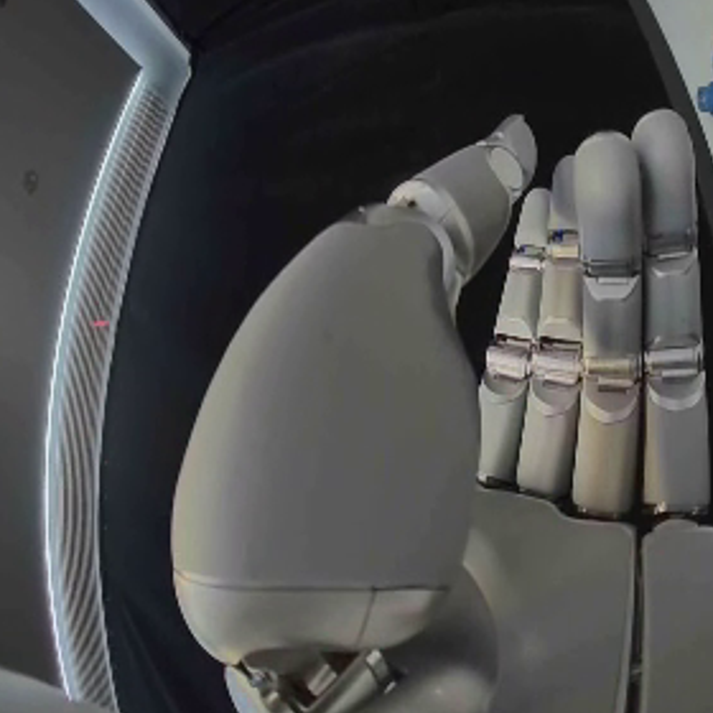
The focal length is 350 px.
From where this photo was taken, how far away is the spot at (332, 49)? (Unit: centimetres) 89.0 centimetres
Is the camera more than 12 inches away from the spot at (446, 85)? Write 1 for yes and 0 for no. 1
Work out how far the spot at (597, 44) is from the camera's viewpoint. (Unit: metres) 0.470 metres
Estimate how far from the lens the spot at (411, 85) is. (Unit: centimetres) 70.0 centimetres
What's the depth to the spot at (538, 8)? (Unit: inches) 21.7 inches
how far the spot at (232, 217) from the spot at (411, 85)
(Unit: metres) 0.577 metres
